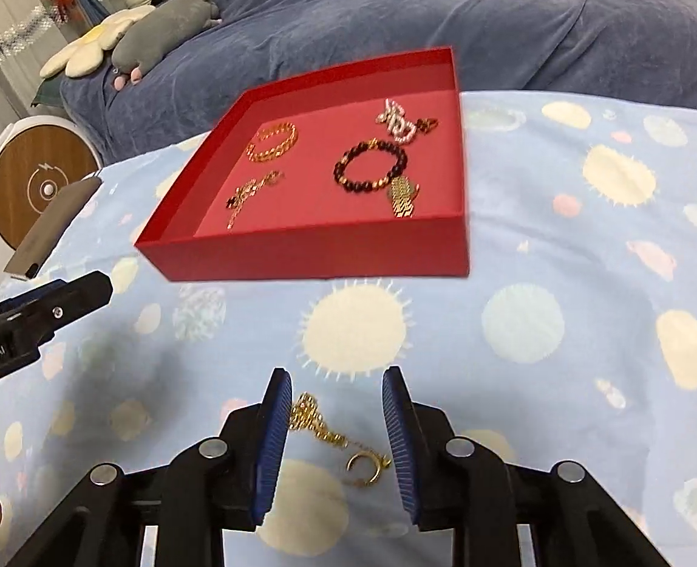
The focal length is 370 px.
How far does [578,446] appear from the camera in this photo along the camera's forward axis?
0.458 feet

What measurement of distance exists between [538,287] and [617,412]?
3.33 inches

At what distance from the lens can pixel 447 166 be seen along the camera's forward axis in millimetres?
270

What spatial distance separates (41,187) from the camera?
87.3 cm

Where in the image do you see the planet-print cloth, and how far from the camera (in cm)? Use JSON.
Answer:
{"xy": [608, 346], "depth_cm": 16.0}

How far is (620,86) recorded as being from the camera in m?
0.526

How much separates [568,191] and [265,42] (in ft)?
2.710

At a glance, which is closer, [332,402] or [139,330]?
[332,402]

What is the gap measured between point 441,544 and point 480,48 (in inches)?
30.59

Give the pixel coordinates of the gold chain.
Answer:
(329, 434)

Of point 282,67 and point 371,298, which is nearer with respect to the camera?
point 371,298

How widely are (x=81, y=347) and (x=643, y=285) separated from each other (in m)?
0.442

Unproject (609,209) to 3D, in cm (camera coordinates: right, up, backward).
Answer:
(17.8, 4.9, -20.5)

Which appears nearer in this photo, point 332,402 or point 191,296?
point 332,402

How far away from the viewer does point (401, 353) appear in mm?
198

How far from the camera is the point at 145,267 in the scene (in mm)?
318

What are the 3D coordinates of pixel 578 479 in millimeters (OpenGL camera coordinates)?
(51, -43, -62)

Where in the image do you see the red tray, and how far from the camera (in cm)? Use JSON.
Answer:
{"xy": [323, 252], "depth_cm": 21.8}

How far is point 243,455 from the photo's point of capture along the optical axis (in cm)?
7.7

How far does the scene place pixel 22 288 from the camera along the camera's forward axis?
0.395 meters
